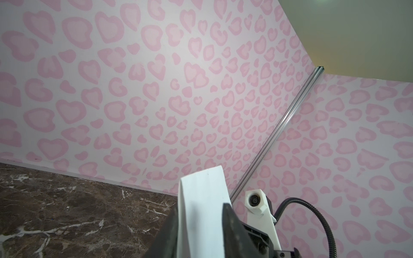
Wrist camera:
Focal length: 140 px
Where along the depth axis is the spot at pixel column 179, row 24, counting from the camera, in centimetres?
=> approx. 49.8 cm
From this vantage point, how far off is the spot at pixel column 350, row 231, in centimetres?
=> approx. 54.6 cm
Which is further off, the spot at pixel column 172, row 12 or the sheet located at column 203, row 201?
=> the spot at pixel column 172, row 12
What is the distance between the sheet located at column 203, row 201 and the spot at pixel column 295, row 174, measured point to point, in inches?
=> approx. 32.3 in
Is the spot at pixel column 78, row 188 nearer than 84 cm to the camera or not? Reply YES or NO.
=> YES
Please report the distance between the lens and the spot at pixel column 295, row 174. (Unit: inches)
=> approx. 29.3 in
